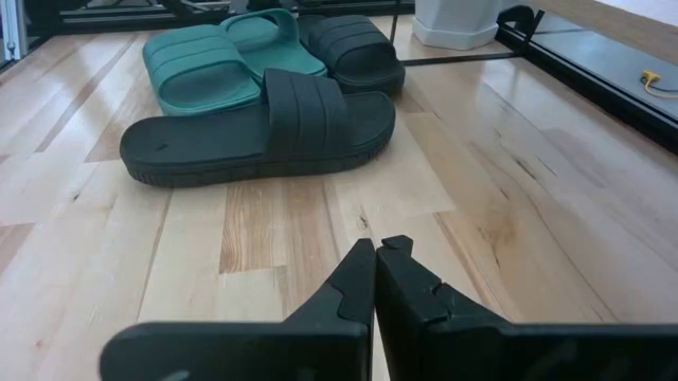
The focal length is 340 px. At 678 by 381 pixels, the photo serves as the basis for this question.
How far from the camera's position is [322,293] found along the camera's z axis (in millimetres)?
69

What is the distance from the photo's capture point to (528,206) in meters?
0.267

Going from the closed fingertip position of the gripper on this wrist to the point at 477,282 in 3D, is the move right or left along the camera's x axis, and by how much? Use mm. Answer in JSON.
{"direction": "right", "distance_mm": 77}

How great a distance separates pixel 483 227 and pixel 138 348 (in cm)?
25.1

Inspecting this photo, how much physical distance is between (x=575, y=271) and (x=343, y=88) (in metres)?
0.279

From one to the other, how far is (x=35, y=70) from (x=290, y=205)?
470mm

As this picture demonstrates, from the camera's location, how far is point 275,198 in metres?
0.276

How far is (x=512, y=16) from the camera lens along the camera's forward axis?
561mm

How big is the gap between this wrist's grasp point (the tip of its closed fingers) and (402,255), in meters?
0.019

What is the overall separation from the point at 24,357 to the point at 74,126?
26.2 centimetres

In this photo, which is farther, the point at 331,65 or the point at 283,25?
the point at 283,25

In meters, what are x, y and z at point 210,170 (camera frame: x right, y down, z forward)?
(-0.104, -0.017, 0.279)

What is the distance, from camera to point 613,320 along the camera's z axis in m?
0.197

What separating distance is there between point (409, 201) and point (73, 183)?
0.283 meters

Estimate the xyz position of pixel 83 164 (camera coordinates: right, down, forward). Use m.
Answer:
(-0.233, -0.025, 0.311)

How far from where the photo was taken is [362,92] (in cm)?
35.3

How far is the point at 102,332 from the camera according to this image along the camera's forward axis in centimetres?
19.3

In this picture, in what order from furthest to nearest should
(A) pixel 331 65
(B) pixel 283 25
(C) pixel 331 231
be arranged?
(B) pixel 283 25 > (A) pixel 331 65 > (C) pixel 331 231

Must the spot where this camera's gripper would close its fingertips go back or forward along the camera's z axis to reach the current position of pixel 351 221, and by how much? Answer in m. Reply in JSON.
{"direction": "forward", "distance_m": 0.148}

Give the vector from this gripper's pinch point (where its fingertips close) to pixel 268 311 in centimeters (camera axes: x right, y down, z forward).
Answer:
(-5.2, 5.2, 9.3)

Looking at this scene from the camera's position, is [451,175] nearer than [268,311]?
No

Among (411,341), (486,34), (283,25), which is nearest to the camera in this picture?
(411,341)

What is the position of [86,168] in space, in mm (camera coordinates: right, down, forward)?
(-226, -20, 306)

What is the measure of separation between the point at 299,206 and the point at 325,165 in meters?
0.045

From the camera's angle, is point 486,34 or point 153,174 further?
point 486,34

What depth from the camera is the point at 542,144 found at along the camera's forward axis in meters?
0.331

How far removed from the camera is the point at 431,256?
0.232 metres
